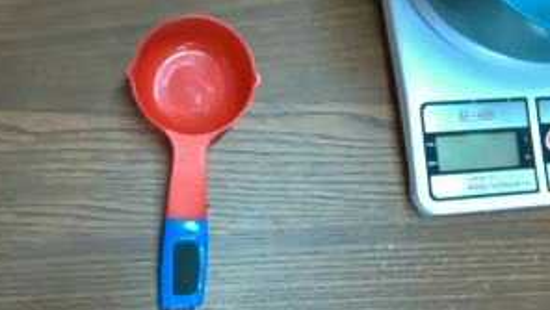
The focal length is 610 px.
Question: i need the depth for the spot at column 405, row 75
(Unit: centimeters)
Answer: 34.3 cm.

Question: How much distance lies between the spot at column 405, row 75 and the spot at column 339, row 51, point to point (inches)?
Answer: 1.7 in.

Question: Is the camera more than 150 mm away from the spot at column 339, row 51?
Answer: Yes.

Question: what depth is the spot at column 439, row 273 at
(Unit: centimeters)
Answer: 34.0 cm.

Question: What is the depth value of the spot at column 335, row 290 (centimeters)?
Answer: 32.6 cm.

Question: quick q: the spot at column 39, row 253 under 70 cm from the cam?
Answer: Yes.

